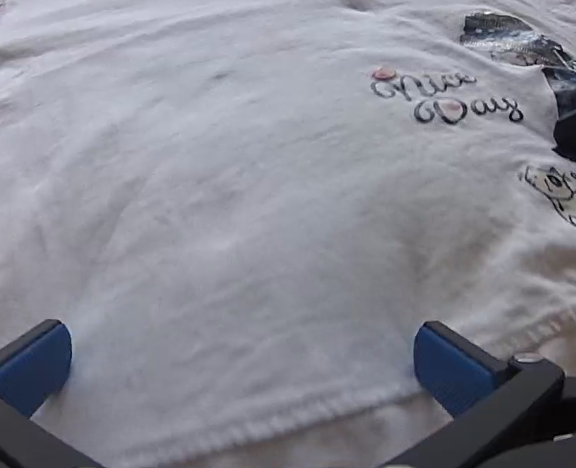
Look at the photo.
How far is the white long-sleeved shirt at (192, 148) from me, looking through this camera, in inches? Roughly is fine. 9 inches
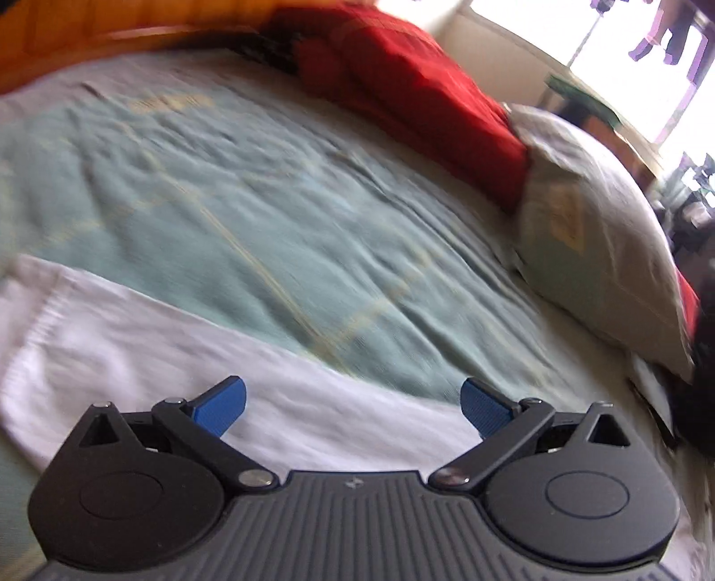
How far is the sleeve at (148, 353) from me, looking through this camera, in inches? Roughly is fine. 6 inches
